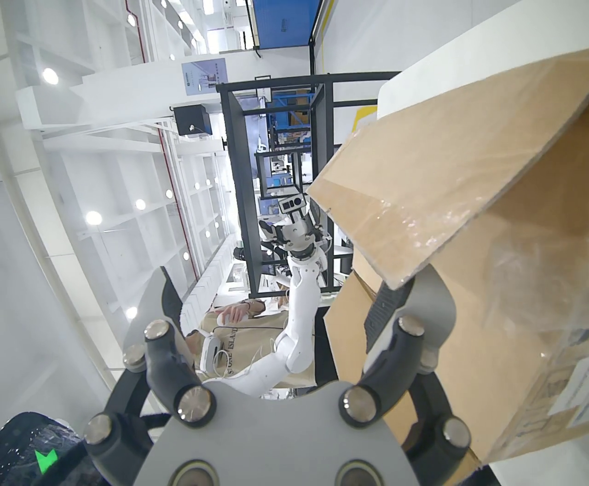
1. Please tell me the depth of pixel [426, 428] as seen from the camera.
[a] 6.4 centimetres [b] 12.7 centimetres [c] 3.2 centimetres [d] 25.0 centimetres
a
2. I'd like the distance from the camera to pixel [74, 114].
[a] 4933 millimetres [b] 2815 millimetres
b
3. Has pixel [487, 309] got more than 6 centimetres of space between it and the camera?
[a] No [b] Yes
b
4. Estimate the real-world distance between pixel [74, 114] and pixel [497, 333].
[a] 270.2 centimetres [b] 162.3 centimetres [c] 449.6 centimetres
c
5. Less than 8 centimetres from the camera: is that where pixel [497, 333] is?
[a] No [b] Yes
a
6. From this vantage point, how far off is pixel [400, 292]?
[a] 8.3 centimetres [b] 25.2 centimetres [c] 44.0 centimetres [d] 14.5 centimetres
a
